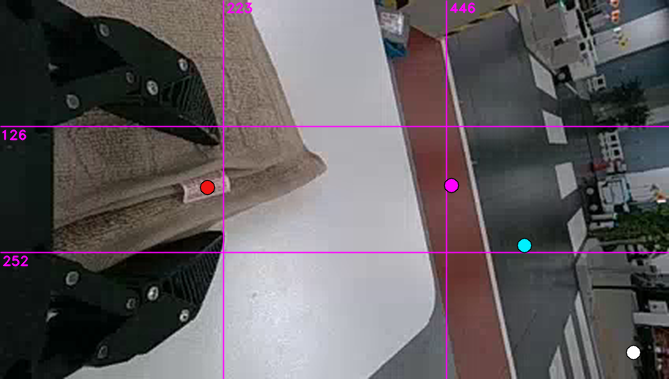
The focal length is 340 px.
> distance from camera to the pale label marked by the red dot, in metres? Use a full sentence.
The distance between the lens and the pale label marked by the red dot is 0.19 m.
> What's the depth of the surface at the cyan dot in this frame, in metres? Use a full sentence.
Along the camera's viewing axis, the surface at the cyan dot is 3.57 m out.
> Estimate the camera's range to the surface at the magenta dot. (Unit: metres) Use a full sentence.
The z-distance from the camera to the surface at the magenta dot is 2.53 m.
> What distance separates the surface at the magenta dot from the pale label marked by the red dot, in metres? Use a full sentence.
As the crow flies, the surface at the magenta dot to the pale label marked by the red dot is 2.51 m.
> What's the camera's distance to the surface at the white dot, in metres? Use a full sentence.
Measured from the camera, the surface at the white dot is 7.71 m away.
